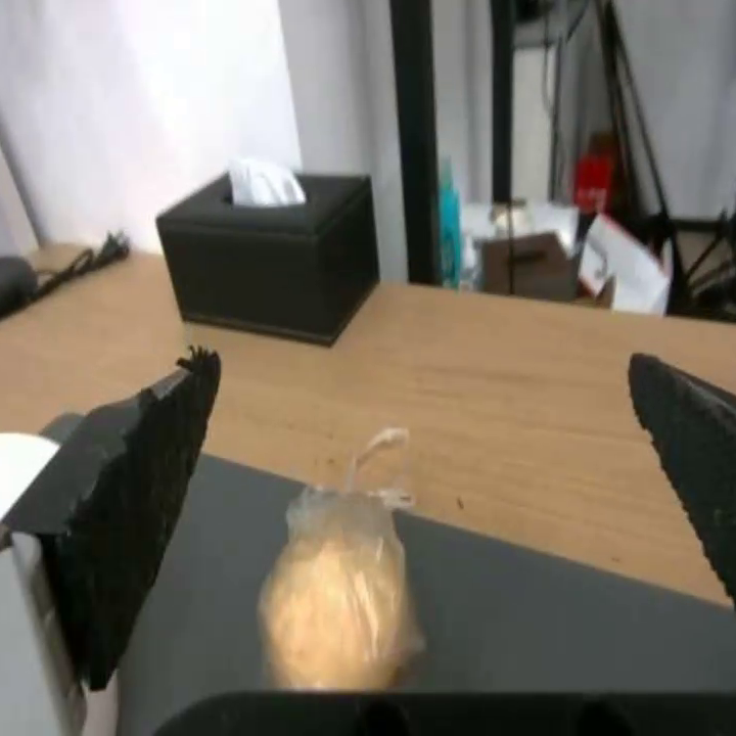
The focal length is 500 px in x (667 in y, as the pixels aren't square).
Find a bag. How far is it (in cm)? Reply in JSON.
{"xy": [336, 594], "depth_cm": 23.5}
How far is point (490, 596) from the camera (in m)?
0.282
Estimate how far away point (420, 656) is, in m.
0.264
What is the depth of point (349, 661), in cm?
22.9
